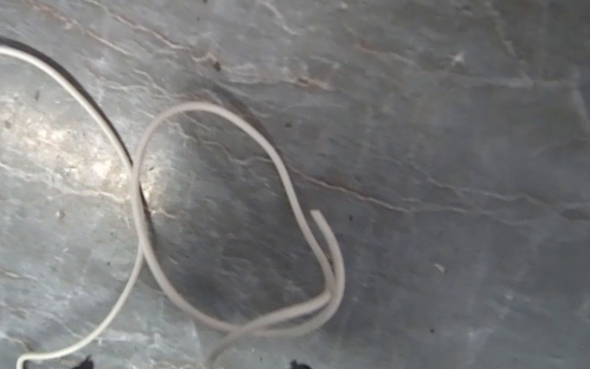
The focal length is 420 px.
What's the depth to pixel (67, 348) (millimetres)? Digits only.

124

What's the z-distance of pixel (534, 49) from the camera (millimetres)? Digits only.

112

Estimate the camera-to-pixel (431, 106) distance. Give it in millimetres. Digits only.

113

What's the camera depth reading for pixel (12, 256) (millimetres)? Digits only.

114

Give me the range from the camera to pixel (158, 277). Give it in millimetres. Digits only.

121

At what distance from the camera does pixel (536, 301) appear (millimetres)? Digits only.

132

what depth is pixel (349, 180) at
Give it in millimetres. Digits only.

117

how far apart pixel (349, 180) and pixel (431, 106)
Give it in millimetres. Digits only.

25

